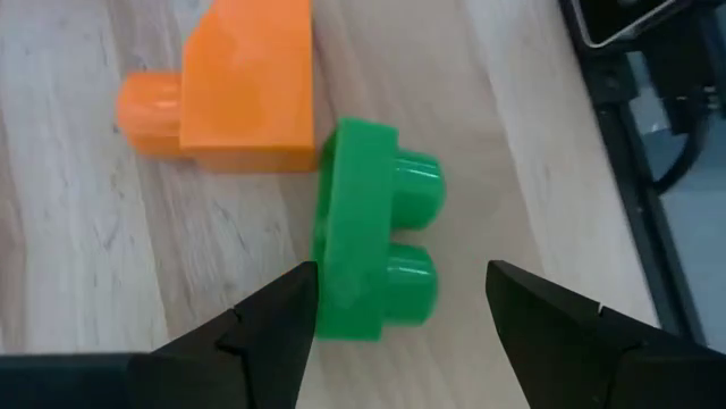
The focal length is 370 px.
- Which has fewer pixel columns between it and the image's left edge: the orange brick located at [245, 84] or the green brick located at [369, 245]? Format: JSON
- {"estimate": "the orange brick"}
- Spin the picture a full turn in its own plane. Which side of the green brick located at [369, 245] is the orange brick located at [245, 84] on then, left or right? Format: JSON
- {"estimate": "left"}
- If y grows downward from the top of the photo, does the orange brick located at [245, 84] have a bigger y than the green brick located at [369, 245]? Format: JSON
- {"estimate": "no"}
